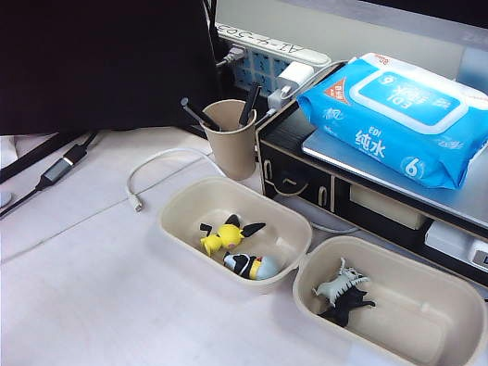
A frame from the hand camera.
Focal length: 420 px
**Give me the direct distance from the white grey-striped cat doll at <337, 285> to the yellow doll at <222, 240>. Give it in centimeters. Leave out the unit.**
15.0

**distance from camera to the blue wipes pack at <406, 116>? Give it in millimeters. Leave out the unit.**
430

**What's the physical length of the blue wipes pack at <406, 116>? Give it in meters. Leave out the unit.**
0.191

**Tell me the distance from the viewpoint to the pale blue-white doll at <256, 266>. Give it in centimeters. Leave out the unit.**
46.4

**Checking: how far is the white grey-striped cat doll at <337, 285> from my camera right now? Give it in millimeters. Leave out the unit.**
462

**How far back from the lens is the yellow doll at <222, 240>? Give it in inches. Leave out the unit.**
20.0

